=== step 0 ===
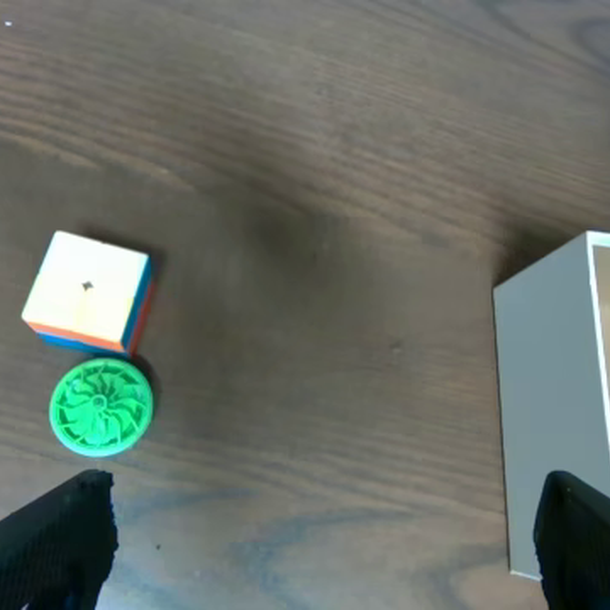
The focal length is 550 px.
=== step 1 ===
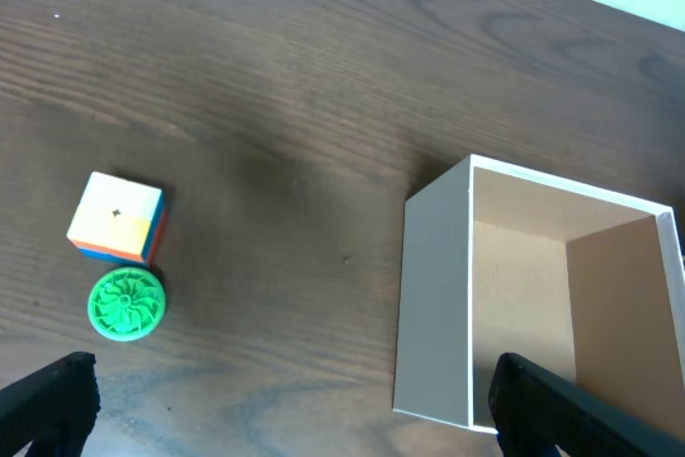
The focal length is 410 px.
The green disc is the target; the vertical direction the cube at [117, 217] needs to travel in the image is down.
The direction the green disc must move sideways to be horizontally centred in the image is right.
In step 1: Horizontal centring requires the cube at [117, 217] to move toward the right.
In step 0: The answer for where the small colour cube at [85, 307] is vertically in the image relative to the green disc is up.
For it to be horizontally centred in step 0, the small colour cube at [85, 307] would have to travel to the right.
